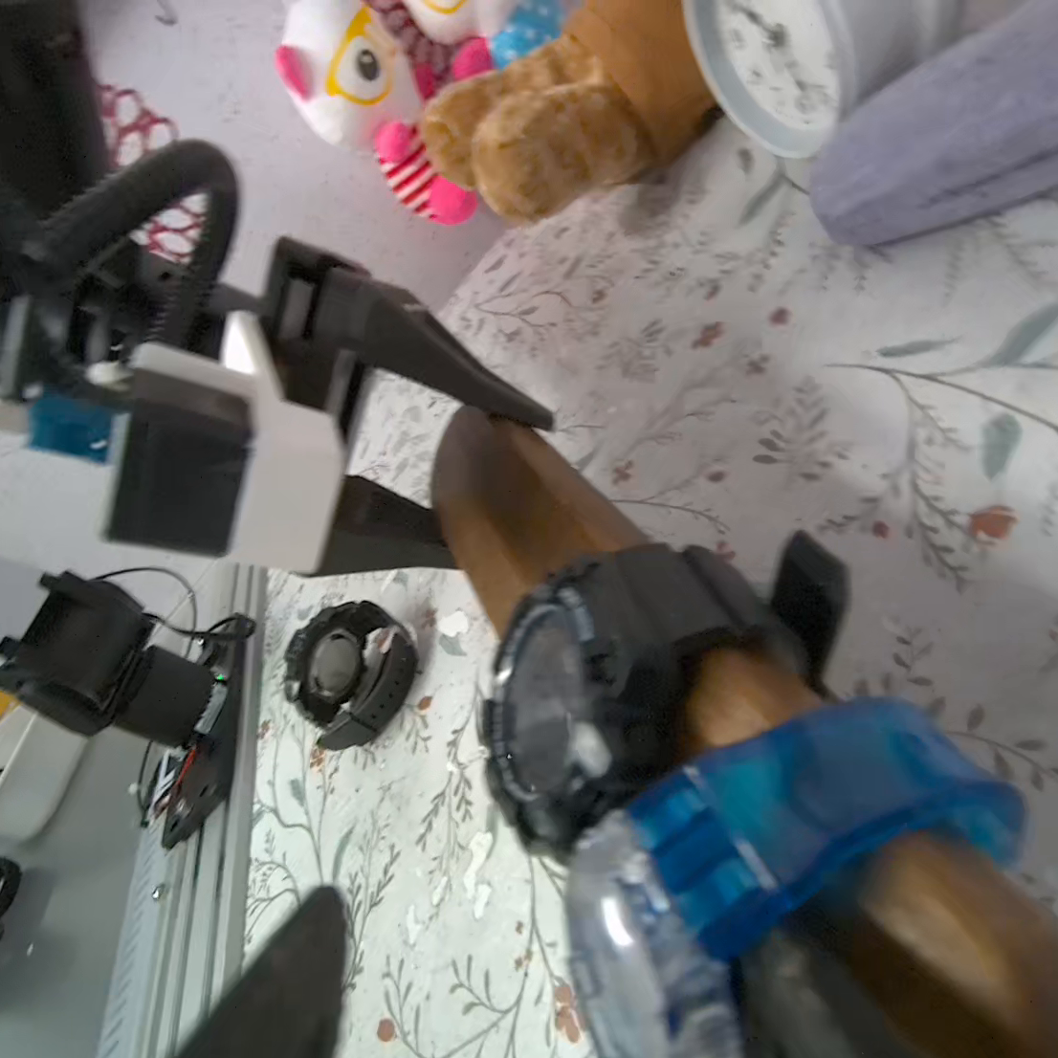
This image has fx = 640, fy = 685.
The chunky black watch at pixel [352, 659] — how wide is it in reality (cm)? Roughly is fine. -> 7 cm.
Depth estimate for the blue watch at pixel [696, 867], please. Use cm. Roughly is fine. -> 8 cm.
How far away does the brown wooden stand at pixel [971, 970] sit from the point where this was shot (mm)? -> 74 mm.
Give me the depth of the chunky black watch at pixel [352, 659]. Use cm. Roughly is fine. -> 38 cm.
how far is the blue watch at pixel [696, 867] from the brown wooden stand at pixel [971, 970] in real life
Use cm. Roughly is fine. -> 3 cm.
